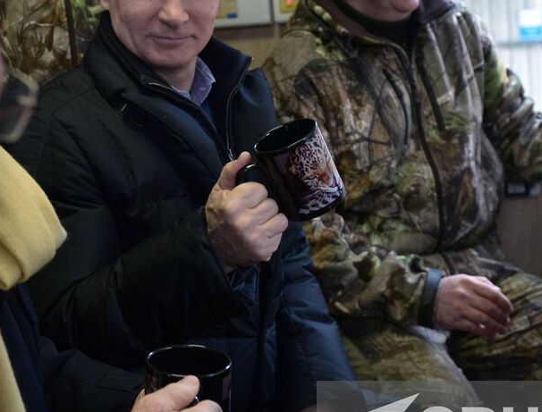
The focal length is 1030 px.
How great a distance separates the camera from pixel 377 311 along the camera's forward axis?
2.15m

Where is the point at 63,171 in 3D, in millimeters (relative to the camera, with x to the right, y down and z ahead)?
(-335, -57, 1675)

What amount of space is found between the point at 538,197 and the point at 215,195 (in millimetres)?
1527

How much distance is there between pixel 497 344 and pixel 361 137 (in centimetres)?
56

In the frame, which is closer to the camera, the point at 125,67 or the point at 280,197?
the point at 280,197

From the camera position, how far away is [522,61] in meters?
2.93

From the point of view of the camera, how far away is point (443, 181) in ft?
7.99

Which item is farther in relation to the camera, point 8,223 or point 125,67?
point 125,67

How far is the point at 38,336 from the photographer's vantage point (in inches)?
56.8

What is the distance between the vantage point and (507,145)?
2.66 metres

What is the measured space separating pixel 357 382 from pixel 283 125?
2.38 feet

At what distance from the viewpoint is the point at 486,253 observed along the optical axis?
2538mm

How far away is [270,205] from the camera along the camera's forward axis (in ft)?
4.91

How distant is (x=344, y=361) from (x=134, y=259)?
1.56ft

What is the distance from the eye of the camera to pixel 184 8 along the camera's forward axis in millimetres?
1836

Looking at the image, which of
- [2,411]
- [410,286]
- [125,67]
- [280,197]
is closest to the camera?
[2,411]

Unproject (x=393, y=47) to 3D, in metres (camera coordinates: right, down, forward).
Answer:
(0.29, -0.38, 2.43)

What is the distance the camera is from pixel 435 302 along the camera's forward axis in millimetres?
2140

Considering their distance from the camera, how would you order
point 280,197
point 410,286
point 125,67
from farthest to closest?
point 410,286
point 125,67
point 280,197

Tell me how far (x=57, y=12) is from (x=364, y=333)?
98cm

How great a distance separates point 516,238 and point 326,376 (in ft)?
4.03

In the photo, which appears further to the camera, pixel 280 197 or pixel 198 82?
pixel 198 82

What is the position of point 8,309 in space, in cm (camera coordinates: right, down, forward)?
(-31, 12, 124)
